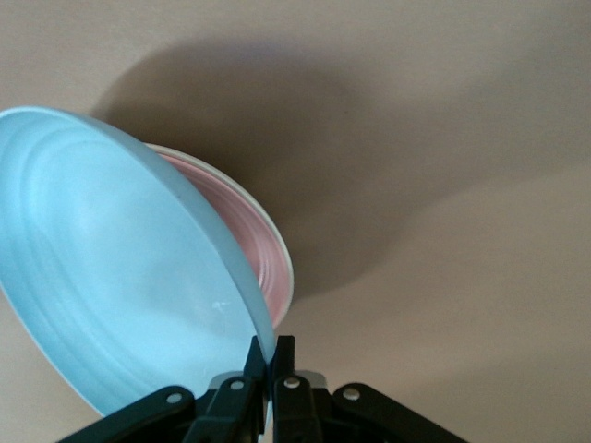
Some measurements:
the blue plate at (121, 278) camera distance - 18.7 cm.
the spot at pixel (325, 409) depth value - 11.0 cm.
